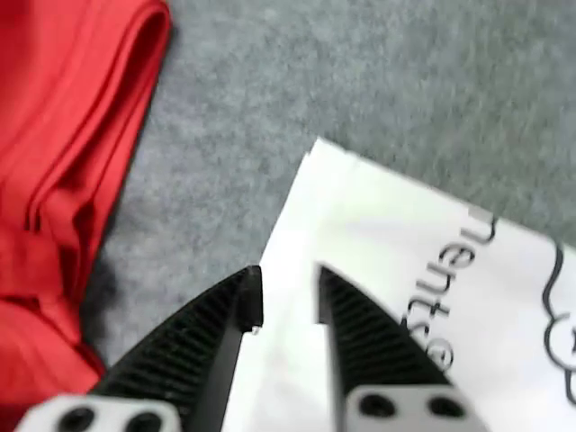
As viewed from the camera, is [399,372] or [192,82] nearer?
[399,372]

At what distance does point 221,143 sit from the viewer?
15.3 centimetres

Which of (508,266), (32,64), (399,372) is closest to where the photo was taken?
(399,372)

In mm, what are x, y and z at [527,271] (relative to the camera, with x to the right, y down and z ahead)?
(101, 25, 165)

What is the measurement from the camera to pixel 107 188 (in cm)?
14.9

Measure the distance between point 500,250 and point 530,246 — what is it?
0.040 feet

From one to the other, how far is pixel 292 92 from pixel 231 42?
0.091 ft

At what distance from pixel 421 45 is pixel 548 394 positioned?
15.4 centimetres

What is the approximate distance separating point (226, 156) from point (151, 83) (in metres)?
0.036

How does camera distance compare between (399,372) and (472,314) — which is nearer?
(399,372)

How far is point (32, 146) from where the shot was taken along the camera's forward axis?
13.7 centimetres

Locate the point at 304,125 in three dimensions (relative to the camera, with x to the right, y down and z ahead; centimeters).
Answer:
(1.1, -3.2, 15.3)

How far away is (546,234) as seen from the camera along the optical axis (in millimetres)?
163

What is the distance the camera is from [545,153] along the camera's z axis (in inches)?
6.24

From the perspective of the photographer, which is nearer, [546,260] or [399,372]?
[399,372]

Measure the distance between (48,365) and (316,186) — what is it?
0.119 m

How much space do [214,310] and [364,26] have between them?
4.42 inches

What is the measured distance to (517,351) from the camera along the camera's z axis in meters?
0.170

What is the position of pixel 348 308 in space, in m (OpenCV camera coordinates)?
(0.019, 0.026, 0.109)

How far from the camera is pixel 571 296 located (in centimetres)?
16.8

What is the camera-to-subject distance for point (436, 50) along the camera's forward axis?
0.151m

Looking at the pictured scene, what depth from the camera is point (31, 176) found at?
0.138 metres

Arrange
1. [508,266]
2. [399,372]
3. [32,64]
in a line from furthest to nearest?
[508,266]
[32,64]
[399,372]
